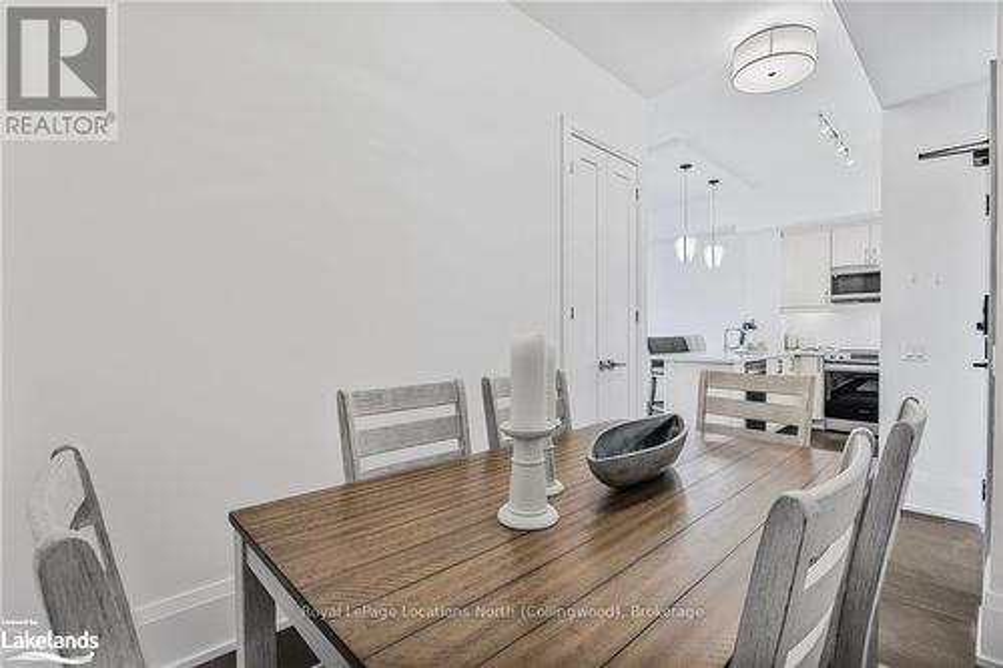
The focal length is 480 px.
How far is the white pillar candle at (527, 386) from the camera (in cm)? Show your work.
Opposite edges: (529, 333), (528, 428)
Actual size ≈ 19.3 cm
Apparent size = √((529 - 528)² + (428 - 333)²) = 95 px
Distance from the camera = focal length × actual size / apparent size = 480 × 19.3 / 95 = 97.5 cm
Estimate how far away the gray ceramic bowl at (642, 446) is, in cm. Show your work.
Opposite edges: (587, 465), (688, 432)
Actual size ≈ 27.9 cm
Apparent size = √((688 - 587)² + (465 - 432)²) = 106 px
Distance from the camera = focal length × actual size / apparent size = 480 × 27.9 / 106 = 126.3 cm
